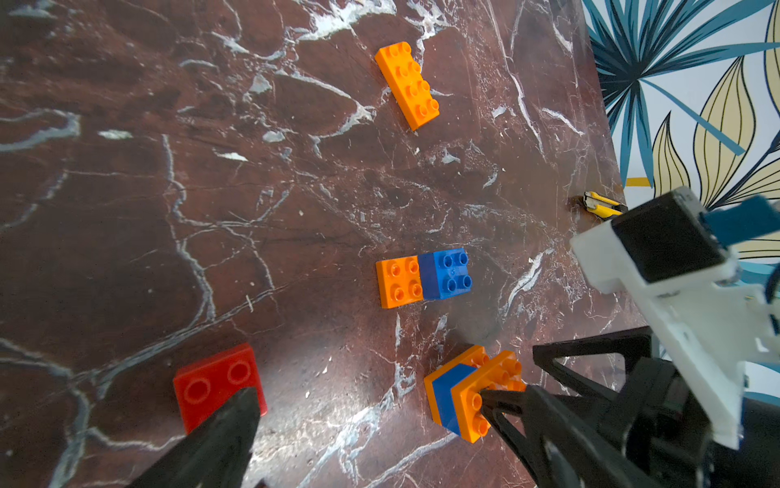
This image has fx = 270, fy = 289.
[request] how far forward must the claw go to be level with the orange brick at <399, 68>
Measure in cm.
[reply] Around 19.7 centimeters to go.
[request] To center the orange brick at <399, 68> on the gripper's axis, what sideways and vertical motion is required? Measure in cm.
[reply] It's 0.9 centimeters right and 10.7 centimeters up.
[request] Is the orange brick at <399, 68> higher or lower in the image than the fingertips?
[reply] The orange brick at <399, 68> is higher in the image.
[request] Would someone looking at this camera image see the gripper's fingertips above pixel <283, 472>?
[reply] Yes.
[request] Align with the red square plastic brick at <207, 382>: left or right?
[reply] The answer is left.
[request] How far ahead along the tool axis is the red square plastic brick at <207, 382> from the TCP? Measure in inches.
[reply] Still 0.7 inches.
